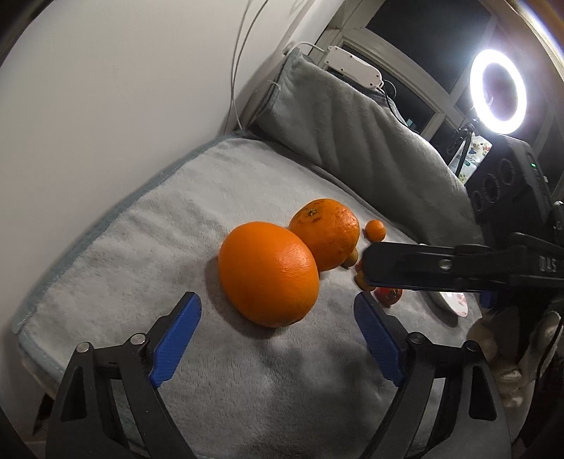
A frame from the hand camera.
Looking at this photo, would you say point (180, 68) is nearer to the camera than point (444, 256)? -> nope
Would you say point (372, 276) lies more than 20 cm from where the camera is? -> nope
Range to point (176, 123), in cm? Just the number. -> 19.5
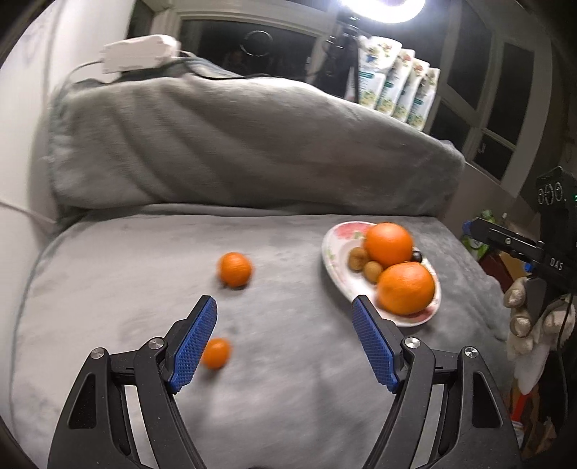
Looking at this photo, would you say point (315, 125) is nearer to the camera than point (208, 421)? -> nope
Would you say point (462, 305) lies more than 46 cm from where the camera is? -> nope
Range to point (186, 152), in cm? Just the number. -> 24.6
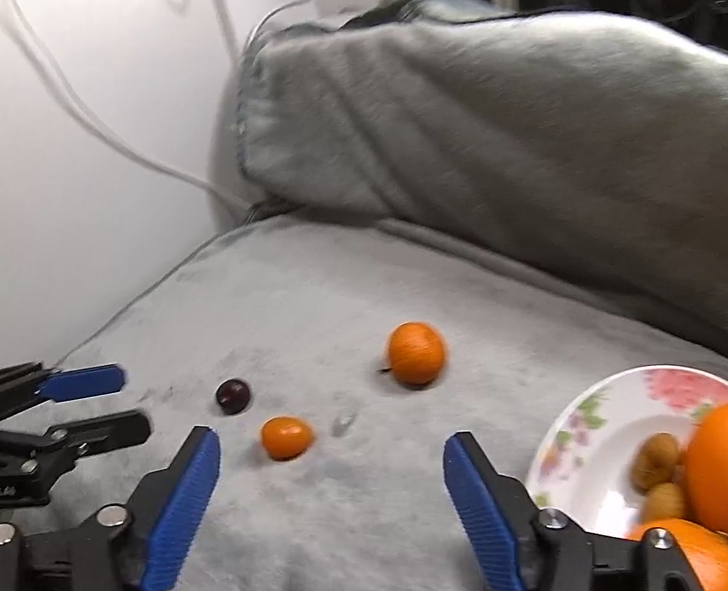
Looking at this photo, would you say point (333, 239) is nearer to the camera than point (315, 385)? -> nope
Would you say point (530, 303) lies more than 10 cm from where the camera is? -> yep
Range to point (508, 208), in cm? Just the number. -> 28.4
